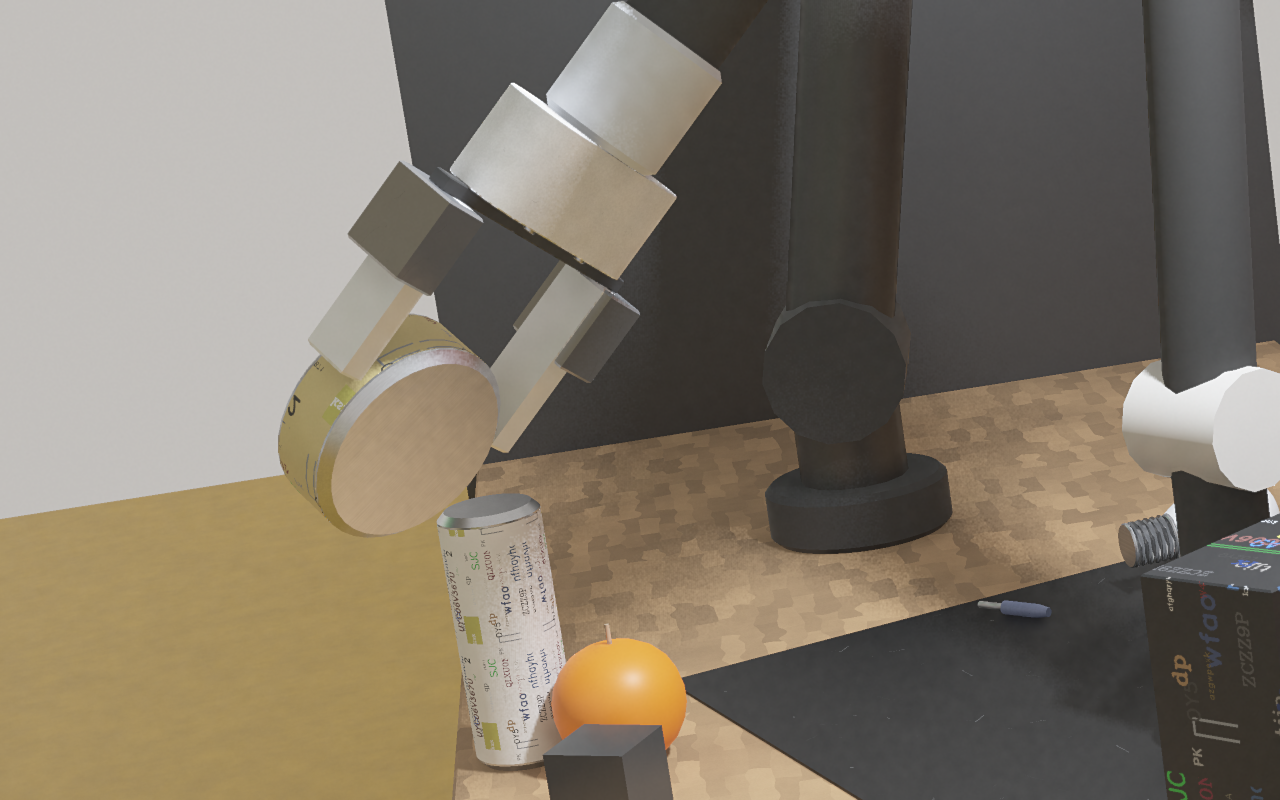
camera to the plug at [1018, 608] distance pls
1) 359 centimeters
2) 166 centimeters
2
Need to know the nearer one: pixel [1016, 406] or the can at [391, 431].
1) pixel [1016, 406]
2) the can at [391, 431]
2
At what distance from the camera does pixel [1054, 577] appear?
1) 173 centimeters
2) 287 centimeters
1
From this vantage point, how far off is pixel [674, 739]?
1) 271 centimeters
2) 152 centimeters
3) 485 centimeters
2
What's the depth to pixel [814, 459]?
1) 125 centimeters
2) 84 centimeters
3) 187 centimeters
3
